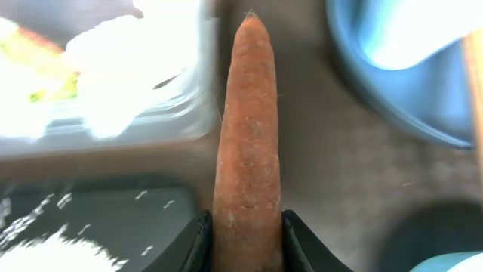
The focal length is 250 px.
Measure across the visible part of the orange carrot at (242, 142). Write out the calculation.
Real size: about 2.1 cm
Edge pixels: (220, 142), (277, 142)
Apparent size = 277 - 220 = 57 px
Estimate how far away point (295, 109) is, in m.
0.20
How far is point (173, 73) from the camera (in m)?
0.18
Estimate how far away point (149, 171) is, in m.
0.20
